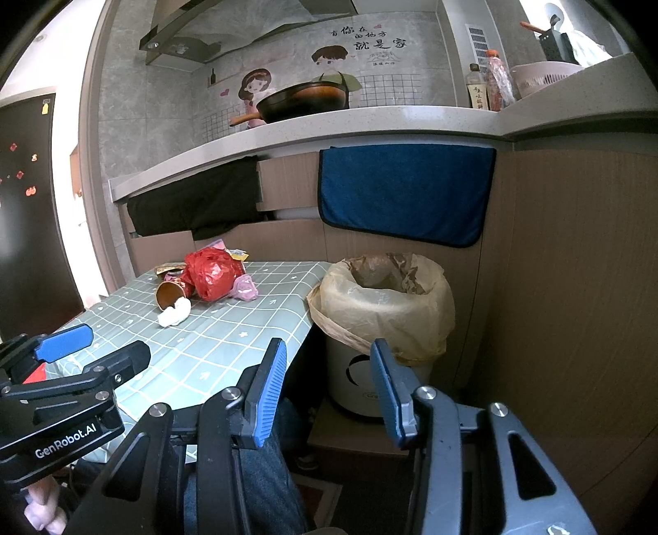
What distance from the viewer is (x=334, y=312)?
0.392 m

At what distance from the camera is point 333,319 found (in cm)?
39.2

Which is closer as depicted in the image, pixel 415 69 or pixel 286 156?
pixel 286 156

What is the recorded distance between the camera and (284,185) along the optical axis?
1.844 ft

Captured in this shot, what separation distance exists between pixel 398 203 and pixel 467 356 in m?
0.450

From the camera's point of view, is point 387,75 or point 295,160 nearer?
point 295,160

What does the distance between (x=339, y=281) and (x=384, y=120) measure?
0.326m

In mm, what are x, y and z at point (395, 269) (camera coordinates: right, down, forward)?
(134, -17, 495)

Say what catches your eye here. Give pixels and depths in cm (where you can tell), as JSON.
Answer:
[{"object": "bin", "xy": [383, 305], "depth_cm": 36.4}, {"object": "wood panel wall", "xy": [576, 288]}]

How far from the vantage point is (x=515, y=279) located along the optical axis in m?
0.388

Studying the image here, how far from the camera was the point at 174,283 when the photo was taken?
0.417 meters

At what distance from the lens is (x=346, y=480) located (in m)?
0.515

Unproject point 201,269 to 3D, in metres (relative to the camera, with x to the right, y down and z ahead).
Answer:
(-0.228, -0.016, 0.418)

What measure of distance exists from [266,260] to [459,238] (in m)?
0.480

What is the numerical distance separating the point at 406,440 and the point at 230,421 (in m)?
0.054

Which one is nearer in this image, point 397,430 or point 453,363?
point 397,430

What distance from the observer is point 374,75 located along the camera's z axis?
0.807 metres

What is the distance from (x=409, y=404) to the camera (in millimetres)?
71
